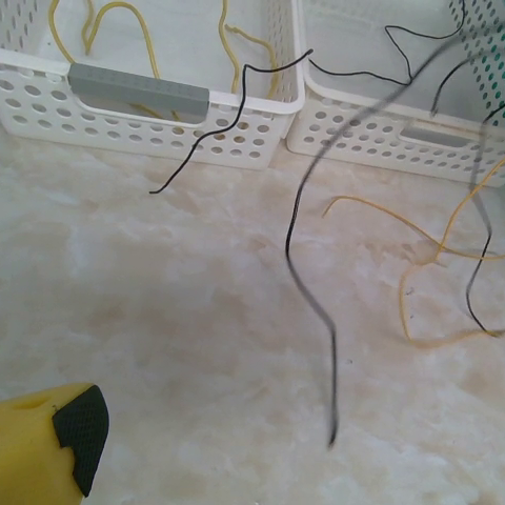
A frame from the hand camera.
Suppose the planner flips the frame vertically. Which side, right or left, holds the white basket @ (23, 71)?
=> left
Does the part of the white basket @ (23, 71) lie within pixel columns width / 2 to width?
=> no
